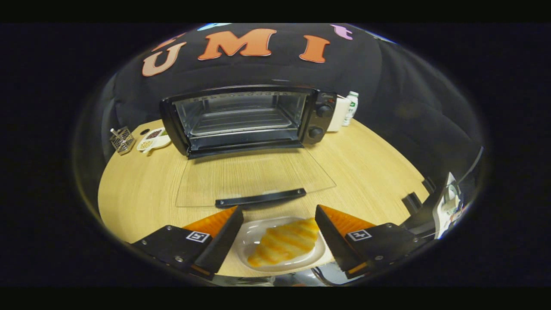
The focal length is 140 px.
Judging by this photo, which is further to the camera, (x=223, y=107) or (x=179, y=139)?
(x=223, y=107)

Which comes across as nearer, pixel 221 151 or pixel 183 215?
pixel 183 215

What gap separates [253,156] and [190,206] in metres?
0.211

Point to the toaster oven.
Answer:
(245, 118)

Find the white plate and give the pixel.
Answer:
(248, 241)

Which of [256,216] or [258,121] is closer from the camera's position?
[256,216]

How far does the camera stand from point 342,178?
33.4cm

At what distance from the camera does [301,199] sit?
10.98 inches

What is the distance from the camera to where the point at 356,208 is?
10.61 inches

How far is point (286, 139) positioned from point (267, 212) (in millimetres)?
215

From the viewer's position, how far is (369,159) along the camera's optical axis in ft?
1.346

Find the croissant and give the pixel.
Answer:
[284,242]

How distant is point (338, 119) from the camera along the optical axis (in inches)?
18.64

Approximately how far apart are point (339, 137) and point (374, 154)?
0.157 m

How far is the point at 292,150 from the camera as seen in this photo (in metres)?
0.396

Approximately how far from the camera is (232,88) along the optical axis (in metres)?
0.220

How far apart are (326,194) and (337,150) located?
20.3cm

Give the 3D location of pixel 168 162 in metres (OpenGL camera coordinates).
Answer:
(-0.311, -0.005, -0.308)

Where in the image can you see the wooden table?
(141, 189)

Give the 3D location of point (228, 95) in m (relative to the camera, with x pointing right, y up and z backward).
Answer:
(-0.094, 0.143, -0.229)

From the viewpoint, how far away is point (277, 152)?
1.254 feet
